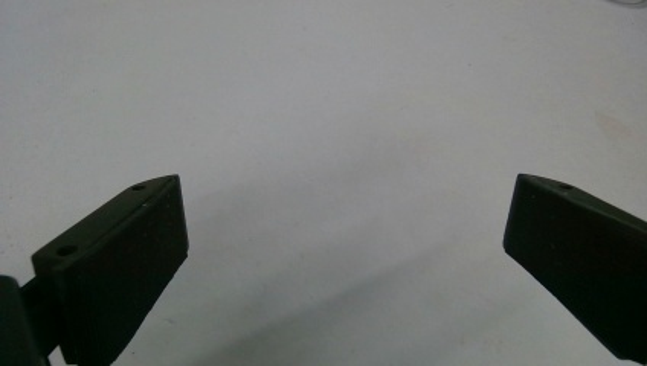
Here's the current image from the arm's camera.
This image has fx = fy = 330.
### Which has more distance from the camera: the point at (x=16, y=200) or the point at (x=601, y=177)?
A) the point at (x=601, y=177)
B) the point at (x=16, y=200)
A

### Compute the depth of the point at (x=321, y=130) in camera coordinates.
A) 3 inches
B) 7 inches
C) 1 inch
B

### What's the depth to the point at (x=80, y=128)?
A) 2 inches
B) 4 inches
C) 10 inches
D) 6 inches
D

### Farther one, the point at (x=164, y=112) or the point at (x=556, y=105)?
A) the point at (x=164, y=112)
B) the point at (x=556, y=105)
B

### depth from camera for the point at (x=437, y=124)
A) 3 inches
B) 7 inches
B

